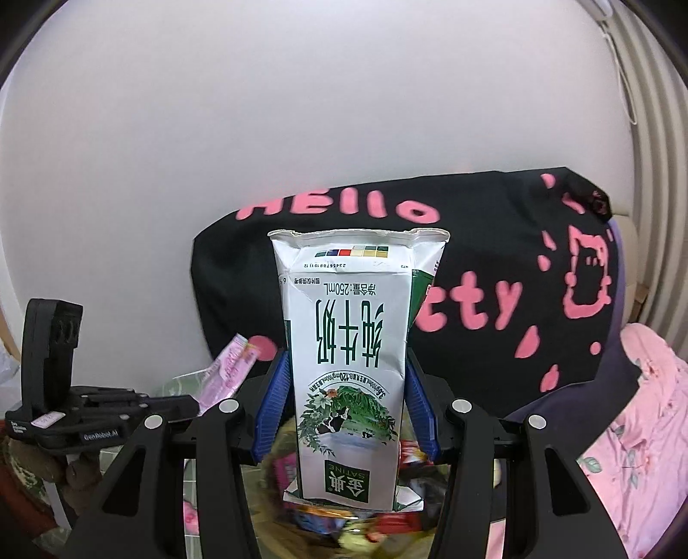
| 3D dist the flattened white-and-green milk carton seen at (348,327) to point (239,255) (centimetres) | 25 |
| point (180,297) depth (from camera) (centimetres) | 36 |
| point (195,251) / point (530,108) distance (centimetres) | 73 |
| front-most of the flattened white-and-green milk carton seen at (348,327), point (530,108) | flattened white-and-green milk carton seen at (348,327) |
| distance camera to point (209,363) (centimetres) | 41 |
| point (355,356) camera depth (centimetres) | 10 |
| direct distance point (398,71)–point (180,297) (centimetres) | 50 |
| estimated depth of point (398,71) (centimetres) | 31 |
